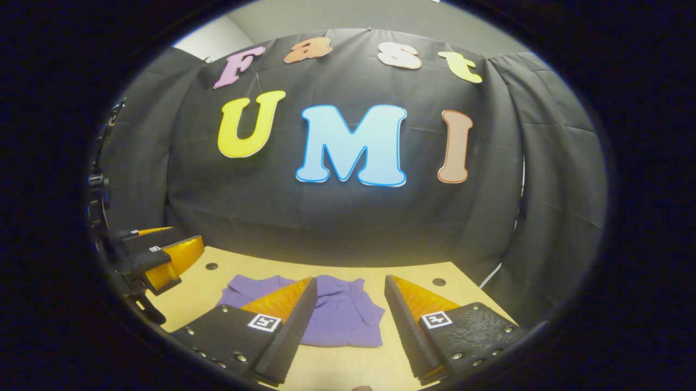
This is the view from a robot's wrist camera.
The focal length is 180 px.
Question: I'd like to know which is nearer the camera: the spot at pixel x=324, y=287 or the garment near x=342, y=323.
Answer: The garment near x=342, y=323

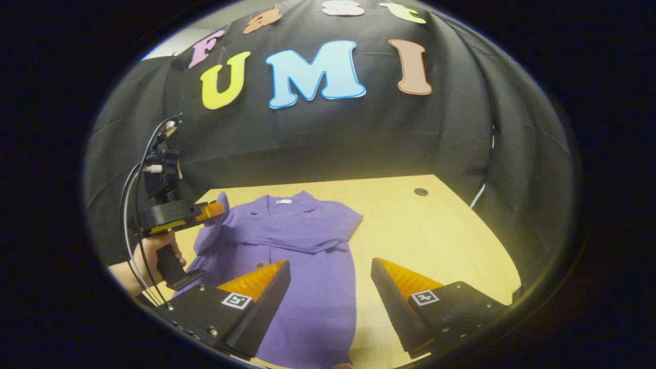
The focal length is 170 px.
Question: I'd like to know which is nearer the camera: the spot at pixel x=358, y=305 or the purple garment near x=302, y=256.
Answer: The spot at pixel x=358, y=305

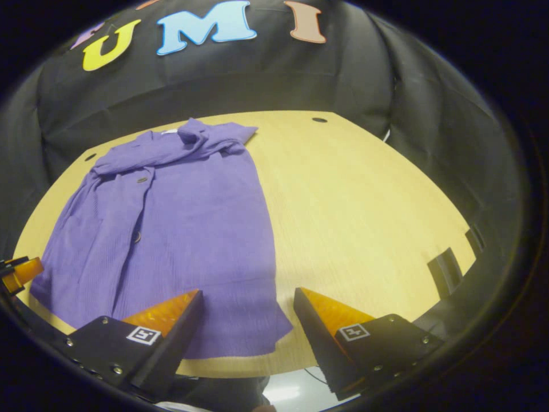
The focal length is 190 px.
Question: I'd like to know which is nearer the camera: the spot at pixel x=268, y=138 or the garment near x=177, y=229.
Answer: The garment near x=177, y=229

